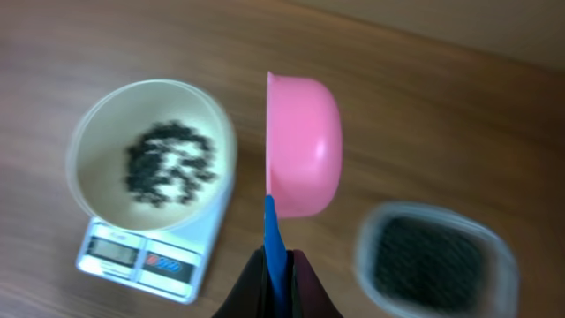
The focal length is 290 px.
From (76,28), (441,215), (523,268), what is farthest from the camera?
(76,28)

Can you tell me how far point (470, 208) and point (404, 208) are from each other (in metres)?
0.145

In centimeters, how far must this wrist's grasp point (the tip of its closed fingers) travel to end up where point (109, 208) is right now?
28.2

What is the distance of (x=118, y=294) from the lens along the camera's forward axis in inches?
14.08

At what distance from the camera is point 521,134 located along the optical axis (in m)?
0.425

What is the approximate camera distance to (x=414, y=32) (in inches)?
18.24

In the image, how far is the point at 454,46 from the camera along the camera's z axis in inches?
18.15

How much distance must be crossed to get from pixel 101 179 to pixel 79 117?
0.510 feet

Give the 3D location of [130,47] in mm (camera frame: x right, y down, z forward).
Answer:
(-236, -176, 449)

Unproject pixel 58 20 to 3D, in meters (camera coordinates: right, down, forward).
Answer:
(-0.357, -0.223, 0.458)

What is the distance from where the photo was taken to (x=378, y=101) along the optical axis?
434 millimetres

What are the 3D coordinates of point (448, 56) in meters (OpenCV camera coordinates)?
(0.272, -0.165, 0.456)

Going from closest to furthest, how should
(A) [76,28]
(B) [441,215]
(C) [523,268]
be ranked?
(B) [441,215]
(C) [523,268]
(A) [76,28]

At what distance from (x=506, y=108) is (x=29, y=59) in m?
0.740

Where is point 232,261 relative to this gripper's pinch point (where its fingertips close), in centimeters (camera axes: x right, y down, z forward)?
(-6.1, 9.8, 27.6)

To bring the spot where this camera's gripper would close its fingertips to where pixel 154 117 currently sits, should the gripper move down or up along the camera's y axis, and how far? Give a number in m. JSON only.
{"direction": "up", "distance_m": 0.087}

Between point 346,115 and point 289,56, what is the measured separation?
130mm

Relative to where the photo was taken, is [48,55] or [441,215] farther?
[48,55]

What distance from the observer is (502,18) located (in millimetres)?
396

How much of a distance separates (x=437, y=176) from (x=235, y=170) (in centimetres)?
28.7

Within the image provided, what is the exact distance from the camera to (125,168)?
35.1 cm

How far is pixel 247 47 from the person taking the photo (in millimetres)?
453

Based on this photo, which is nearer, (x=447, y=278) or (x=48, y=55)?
(x=447, y=278)

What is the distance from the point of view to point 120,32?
45.6cm

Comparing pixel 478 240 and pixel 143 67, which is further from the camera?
pixel 143 67

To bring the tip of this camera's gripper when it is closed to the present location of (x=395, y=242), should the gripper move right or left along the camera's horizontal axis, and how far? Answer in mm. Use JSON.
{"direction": "right", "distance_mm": 135}

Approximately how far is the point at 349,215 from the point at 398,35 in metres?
0.305
